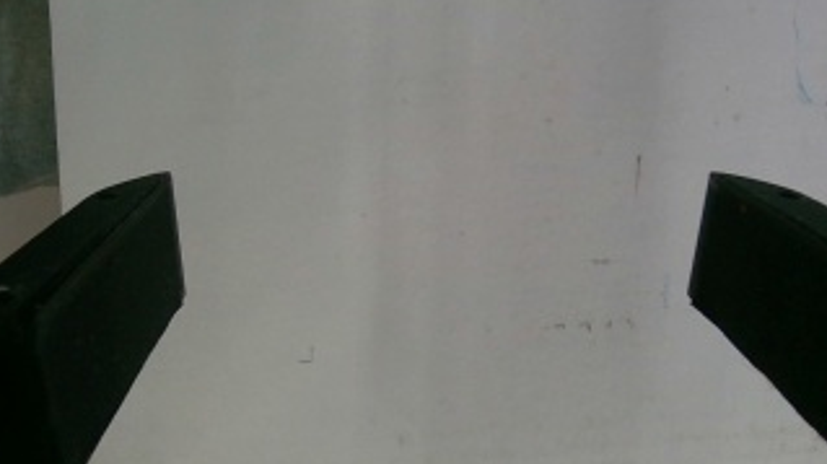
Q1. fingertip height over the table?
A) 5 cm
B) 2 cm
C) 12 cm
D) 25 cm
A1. C

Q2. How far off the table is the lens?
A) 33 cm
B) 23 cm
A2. B

